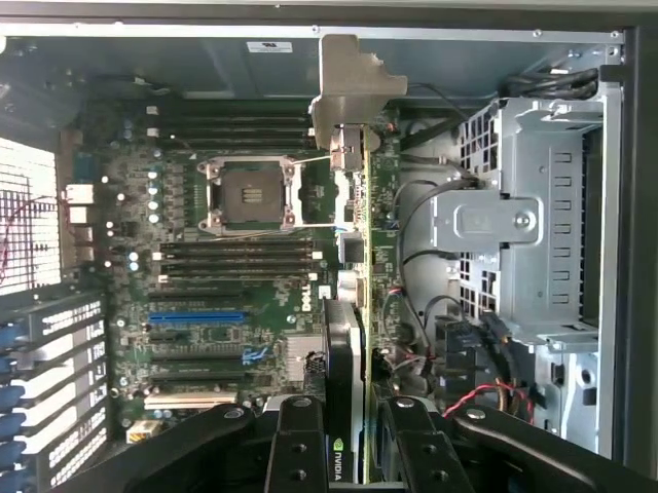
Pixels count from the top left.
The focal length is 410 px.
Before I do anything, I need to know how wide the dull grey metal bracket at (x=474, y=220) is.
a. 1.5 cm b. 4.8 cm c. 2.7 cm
b. 4.8 cm
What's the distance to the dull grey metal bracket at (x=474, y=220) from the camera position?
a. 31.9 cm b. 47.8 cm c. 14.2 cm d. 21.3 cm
a. 31.9 cm
